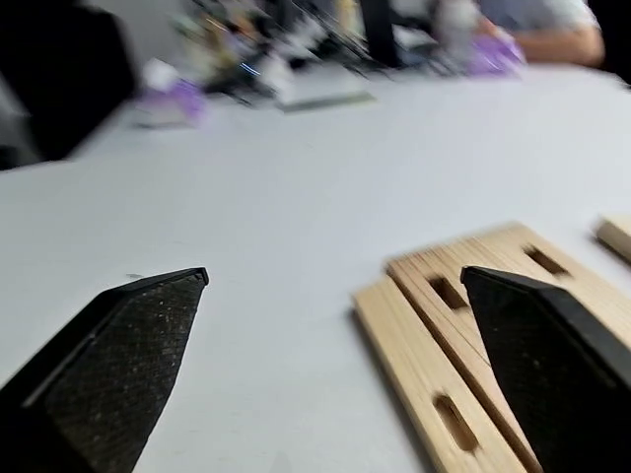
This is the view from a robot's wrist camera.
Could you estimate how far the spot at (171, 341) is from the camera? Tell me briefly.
From the viewpoint of this photo, the spot at (171, 341) is 8.0 cm away.
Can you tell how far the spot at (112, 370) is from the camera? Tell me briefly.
The depth of the spot at (112, 370) is 6.0 cm.
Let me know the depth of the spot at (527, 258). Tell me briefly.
Measured from the camera, the spot at (527, 258) is 25.4 cm away.
